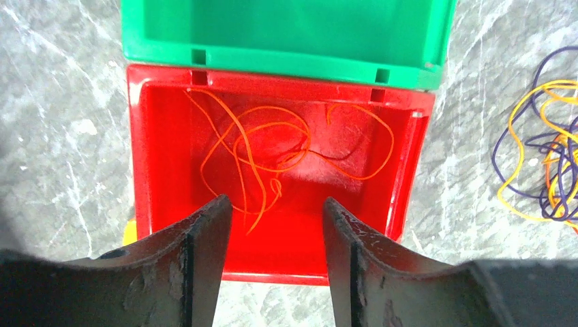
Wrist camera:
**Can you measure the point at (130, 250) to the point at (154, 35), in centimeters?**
10.7 centimetres

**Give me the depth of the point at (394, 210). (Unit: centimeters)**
20.7 centimetres

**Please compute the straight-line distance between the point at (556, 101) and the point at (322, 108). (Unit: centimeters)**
19.0 centimetres

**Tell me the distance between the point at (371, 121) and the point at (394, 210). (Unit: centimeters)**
7.0 centimetres

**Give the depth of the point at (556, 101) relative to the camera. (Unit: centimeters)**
23.4 centimetres

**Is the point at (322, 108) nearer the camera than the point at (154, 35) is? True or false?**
false

